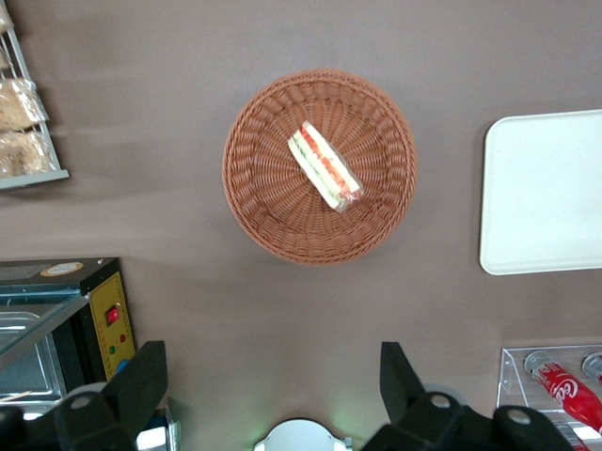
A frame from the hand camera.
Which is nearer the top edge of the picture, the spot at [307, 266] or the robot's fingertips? the spot at [307, 266]
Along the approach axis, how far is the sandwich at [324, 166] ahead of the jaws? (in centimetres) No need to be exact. 37
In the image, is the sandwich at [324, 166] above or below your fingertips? above
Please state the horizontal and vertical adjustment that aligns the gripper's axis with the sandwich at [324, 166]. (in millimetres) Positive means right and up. (44, 82)
